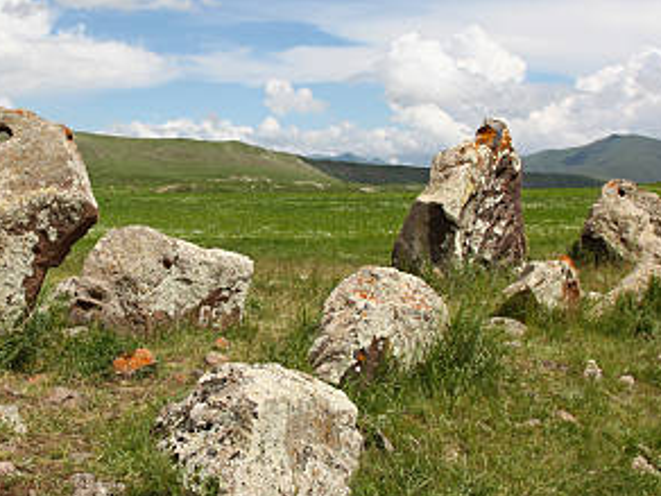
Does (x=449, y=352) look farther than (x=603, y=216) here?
No

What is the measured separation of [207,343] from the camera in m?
12.6

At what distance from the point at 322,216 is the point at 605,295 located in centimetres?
4409

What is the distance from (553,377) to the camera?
1167cm

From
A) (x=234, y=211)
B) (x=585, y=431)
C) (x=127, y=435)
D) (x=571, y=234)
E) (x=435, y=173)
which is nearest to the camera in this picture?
(x=127, y=435)

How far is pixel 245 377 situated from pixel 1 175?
20.4ft

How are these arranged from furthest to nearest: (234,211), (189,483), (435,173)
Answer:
(234,211)
(435,173)
(189,483)

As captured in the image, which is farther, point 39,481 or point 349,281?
point 349,281

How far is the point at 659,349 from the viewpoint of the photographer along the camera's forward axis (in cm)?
1344

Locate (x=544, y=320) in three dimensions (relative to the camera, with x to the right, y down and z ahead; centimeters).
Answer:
(362, 122, 1451)

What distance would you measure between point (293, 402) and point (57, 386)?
4222 millimetres

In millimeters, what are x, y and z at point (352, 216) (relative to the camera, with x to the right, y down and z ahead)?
(1429, -2410, 59477)

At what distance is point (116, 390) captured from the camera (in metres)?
10.1

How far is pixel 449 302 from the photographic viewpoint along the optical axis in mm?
16881

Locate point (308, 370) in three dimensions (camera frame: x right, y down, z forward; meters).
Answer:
(-0.32, 1.62, 10.68)

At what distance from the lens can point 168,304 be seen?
13.2m

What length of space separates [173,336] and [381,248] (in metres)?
19.7

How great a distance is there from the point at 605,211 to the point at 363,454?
17.4 m

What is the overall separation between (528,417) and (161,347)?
5439 mm

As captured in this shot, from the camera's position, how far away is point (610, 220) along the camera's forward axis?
23880 millimetres

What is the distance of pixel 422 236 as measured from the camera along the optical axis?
20481 millimetres

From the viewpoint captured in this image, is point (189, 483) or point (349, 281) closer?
point (189, 483)

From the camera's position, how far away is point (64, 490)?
717cm
